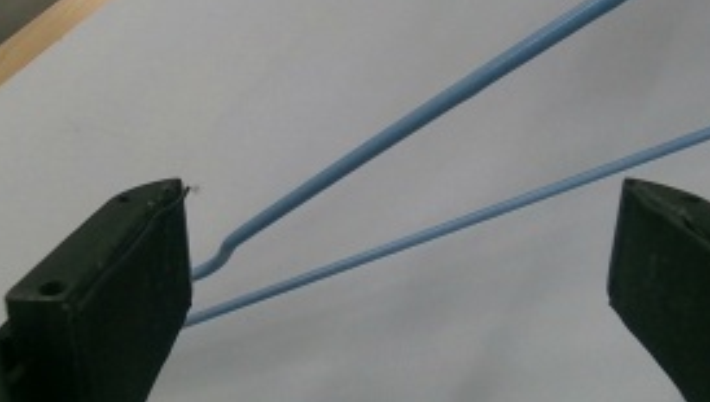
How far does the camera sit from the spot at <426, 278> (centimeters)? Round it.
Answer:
approx. 22 centimeters
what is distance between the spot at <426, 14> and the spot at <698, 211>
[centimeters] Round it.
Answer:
approx. 25 centimeters
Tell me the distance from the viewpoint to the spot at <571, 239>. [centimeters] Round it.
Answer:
approx. 22 centimeters
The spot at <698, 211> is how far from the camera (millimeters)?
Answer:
approx. 85 millimeters
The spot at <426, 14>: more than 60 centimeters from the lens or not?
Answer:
nope
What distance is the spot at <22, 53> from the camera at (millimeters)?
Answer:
approx. 426 millimeters
